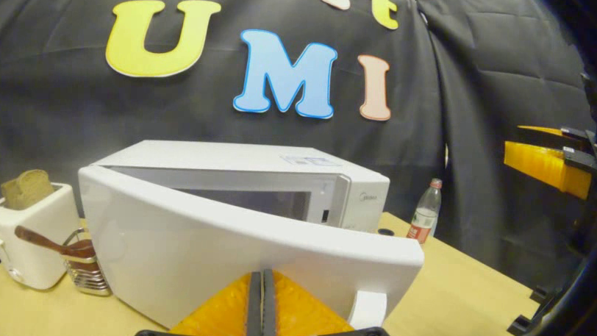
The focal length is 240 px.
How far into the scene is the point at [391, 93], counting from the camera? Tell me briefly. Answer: It's about 92.7 cm away.
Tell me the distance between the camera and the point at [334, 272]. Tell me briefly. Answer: That's 13.4 cm.
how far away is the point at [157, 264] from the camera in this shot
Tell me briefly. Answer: About 16.7 cm.
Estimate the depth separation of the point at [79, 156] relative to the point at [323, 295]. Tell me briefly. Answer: Roughly 30.5 cm farther from the camera.
